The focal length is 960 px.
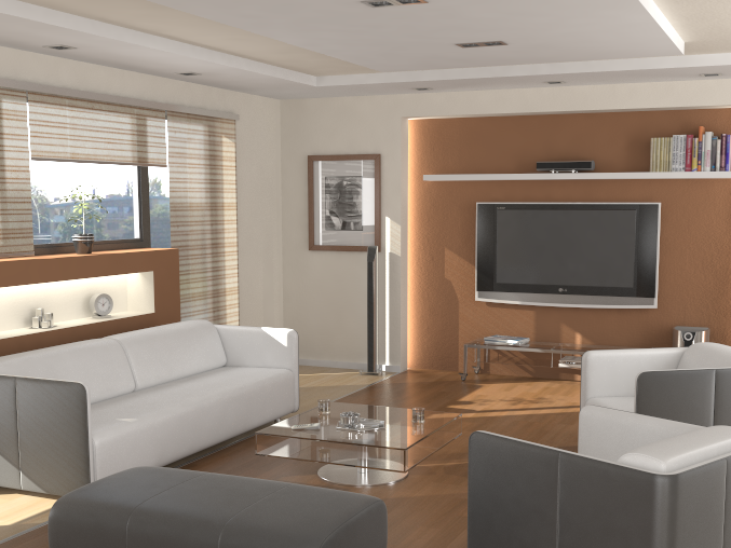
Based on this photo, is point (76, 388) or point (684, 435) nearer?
point (684, 435)

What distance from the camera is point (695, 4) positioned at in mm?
5075

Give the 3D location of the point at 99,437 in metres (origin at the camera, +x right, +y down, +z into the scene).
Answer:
(-1.37, 0.85, 4.95)

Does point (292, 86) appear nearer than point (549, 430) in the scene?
No

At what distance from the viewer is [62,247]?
6.80m

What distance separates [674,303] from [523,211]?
4.93 feet

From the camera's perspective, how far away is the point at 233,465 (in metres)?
5.69

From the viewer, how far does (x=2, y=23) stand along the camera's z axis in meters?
5.24

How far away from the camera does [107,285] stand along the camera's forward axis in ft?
23.5

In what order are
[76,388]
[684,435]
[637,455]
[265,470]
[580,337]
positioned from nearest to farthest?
[637,455] → [684,435] → [76,388] → [265,470] → [580,337]

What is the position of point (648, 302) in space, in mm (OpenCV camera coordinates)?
(2376, 241, 7986)

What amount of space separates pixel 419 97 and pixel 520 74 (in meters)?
1.39

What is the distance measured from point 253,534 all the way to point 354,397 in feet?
13.4

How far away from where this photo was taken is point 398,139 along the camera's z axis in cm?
864

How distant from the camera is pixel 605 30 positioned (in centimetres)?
539

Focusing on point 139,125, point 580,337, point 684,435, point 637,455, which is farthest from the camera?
point 580,337

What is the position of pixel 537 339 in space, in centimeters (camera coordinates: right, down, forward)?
(153, 58, 848)

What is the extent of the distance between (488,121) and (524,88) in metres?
0.52

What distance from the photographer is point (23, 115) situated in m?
6.15

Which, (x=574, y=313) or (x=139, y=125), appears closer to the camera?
(x=139, y=125)

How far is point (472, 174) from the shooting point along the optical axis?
863 centimetres

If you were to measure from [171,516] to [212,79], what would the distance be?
4576 mm

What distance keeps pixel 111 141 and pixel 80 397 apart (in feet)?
8.61
